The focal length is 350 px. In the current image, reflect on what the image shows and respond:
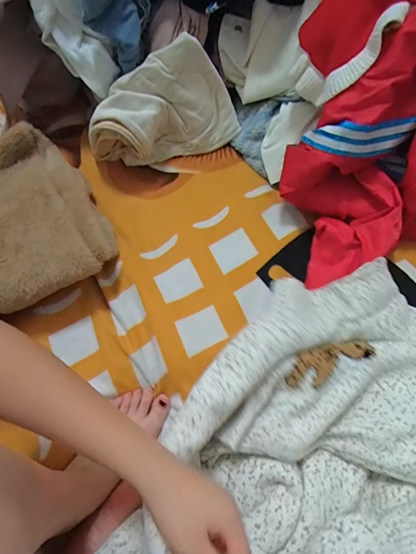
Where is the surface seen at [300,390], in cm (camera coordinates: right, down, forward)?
(10.8, 13.2, 40.6)

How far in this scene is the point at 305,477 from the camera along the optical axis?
0.389 m

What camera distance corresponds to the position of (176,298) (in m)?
0.544

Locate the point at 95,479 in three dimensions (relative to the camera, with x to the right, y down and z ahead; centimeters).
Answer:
(-14.0, 25.3, 43.4)

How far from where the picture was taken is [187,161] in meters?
0.672

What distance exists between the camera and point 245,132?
64.2 centimetres

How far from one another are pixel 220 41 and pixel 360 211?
15.20 inches

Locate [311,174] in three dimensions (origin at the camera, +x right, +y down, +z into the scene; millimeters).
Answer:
(152, -151, 510)

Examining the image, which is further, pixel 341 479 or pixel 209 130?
pixel 209 130

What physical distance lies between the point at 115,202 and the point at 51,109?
28.6 cm

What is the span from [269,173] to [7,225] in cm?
42.3

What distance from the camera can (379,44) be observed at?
0.438 meters

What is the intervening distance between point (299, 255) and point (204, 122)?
0.301 m

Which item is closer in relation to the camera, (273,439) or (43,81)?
(273,439)

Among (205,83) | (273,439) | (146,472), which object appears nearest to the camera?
(146,472)

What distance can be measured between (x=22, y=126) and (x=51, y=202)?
0.564 ft

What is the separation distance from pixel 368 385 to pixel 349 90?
387 millimetres

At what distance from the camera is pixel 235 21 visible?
1.957 feet

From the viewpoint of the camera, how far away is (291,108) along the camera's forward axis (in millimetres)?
578

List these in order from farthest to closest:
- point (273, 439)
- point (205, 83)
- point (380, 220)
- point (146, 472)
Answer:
1. point (205, 83)
2. point (380, 220)
3. point (273, 439)
4. point (146, 472)

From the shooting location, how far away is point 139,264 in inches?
22.16

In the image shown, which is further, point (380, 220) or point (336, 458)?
point (380, 220)

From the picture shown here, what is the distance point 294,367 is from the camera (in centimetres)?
40.6
